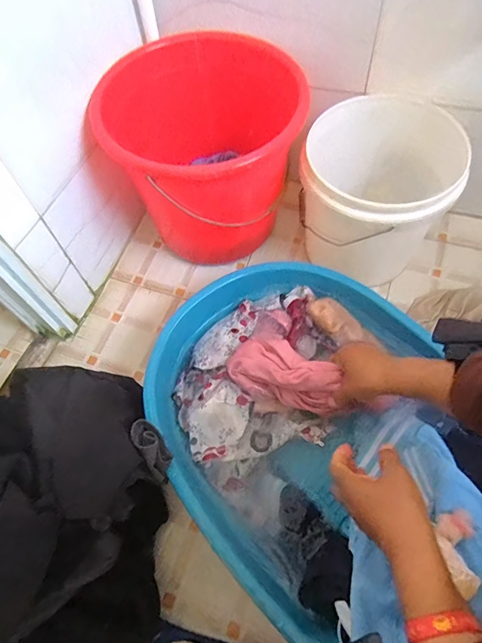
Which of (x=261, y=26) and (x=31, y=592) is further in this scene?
(x=261, y=26)

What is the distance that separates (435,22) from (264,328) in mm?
525

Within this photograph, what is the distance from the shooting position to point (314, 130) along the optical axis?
74.1cm

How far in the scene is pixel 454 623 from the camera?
280 mm

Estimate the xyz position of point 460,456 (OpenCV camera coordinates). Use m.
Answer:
(0.282, 0.173, 0.513)

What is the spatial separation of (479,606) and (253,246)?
67.4 cm

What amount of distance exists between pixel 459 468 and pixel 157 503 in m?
0.428

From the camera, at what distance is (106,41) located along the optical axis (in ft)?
2.456

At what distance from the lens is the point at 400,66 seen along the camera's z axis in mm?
669

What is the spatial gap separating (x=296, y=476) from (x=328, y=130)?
1.954 feet

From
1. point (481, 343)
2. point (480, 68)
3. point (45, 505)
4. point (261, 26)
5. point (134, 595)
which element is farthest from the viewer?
point (261, 26)

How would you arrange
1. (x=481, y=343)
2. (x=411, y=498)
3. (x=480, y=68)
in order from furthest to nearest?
(x=480, y=68) > (x=481, y=343) > (x=411, y=498)

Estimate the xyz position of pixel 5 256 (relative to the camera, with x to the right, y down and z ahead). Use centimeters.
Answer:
(-35.3, -9.7, 59.8)

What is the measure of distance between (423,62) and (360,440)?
61.0 centimetres

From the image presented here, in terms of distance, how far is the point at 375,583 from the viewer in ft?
1.380

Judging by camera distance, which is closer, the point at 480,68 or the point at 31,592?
the point at 31,592

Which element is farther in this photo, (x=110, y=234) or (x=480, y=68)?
(x=110, y=234)

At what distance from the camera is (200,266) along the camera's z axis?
0.852 metres

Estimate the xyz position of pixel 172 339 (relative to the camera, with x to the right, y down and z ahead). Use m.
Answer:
(-0.108, 0.029, 0.634)

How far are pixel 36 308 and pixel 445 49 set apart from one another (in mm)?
787

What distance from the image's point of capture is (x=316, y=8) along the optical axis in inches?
25.64

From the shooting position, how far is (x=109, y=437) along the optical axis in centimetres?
53.0

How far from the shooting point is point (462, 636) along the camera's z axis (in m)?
0.275
